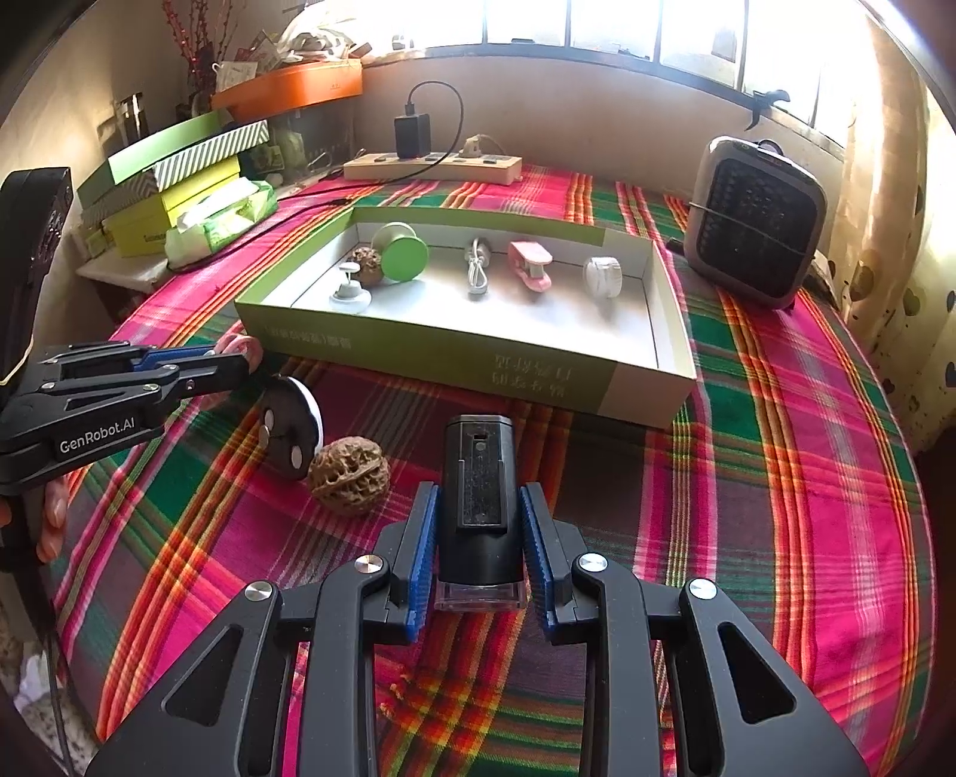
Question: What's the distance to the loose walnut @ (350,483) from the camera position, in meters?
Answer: 0.121 m

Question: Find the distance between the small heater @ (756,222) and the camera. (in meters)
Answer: 0.201 m

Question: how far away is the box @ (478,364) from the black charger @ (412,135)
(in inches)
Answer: 17.1 in

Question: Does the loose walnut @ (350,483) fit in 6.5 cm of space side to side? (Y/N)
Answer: Y

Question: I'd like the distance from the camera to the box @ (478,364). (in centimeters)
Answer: 16.2 cm

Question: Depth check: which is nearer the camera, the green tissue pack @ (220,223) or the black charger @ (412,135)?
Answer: The green tissue pack

